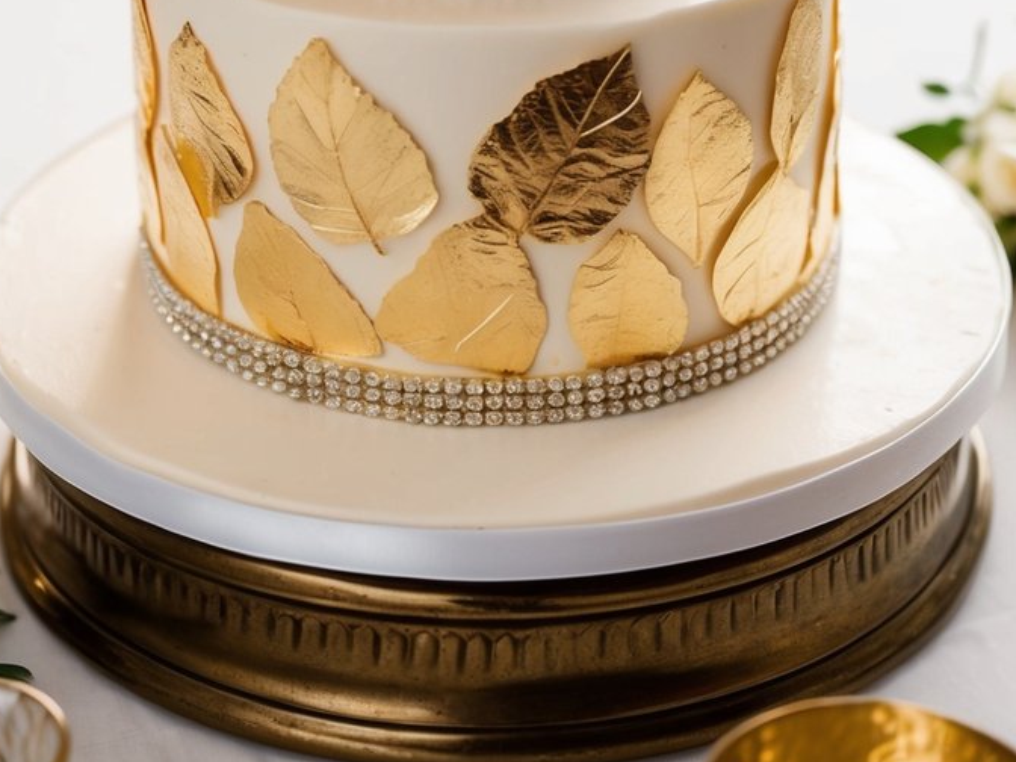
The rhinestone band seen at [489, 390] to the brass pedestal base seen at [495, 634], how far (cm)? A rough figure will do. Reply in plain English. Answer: approx 8 centimetres
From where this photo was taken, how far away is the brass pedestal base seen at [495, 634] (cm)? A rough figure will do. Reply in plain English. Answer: I'd estimate 100 centimetres.
